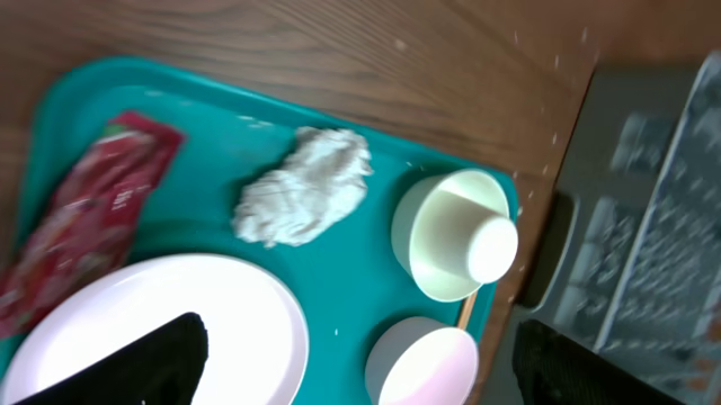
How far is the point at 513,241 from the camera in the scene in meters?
0.299

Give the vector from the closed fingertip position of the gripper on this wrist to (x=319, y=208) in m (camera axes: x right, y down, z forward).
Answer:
(-0.030, -0.030, 0.175)

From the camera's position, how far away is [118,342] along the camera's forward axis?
244 millimetres

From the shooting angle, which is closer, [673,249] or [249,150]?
[249,150]

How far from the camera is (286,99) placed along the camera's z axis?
0.270 m

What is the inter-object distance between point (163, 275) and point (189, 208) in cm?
4.8

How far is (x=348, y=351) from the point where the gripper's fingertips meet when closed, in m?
0.277

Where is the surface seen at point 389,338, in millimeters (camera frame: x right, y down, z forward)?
(27, 131, 356)

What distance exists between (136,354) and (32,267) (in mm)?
200

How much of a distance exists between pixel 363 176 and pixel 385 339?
16.4cm

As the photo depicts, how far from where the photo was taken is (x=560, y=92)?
42.5cm

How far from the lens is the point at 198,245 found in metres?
0.260

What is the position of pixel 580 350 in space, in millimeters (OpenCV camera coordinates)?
(44, 30, 74)

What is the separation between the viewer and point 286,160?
0.276 meters

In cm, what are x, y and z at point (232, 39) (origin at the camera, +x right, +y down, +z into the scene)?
(-8.7, -11.0, 24.4)

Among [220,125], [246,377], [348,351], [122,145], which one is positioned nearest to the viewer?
[122,145]

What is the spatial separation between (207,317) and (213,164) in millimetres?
114

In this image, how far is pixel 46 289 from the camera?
0.690 feet

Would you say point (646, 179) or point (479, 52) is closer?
point (479, 52)

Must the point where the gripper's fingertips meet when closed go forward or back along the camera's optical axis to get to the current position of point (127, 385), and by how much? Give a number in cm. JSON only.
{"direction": "back", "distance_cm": 3.1}

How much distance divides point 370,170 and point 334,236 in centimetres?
6.4

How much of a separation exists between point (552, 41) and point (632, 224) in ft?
0.713

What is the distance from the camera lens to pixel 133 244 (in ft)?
0.775

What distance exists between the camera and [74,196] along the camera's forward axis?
20.5cm

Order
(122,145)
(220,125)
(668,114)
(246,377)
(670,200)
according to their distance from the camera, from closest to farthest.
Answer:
(122,145) < (220,125) < (246,377) < (668,114) < (670,200)

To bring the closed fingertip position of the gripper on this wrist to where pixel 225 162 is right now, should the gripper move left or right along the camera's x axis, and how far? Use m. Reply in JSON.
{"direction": "left", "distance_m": 0.094}
